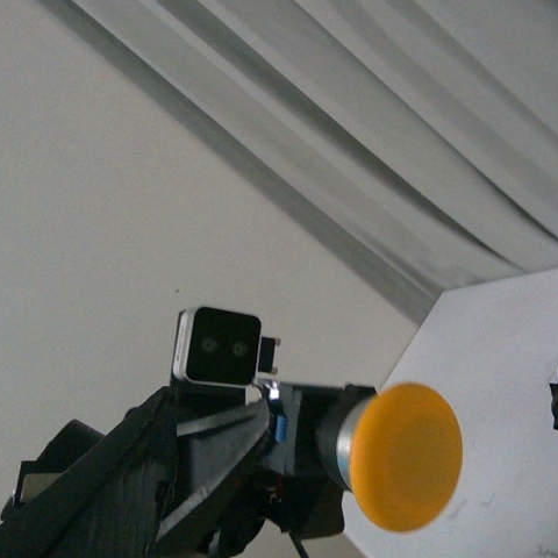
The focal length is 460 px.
### In order to align with the small yellow-capped push button seen at 406,450, should the arm translate left or right?
right

### In camera terms, does the TCP go up or down to point at the small yellow-capped push button seen at 406,450?
down

